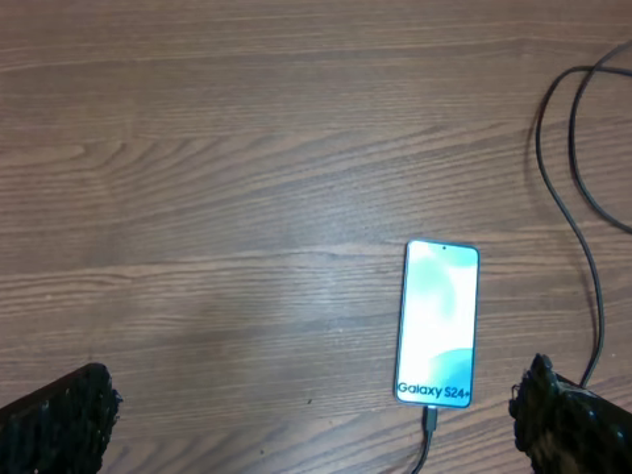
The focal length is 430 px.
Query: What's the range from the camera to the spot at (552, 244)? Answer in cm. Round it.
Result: 45cm
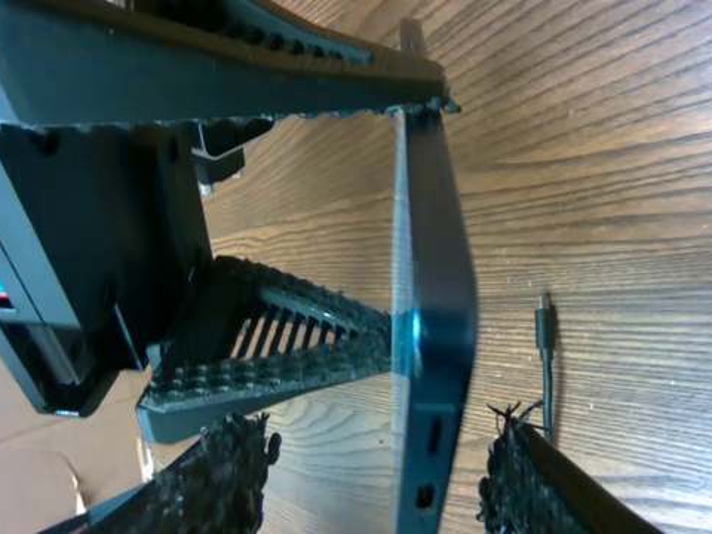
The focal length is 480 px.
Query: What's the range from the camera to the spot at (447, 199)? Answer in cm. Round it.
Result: 7cm
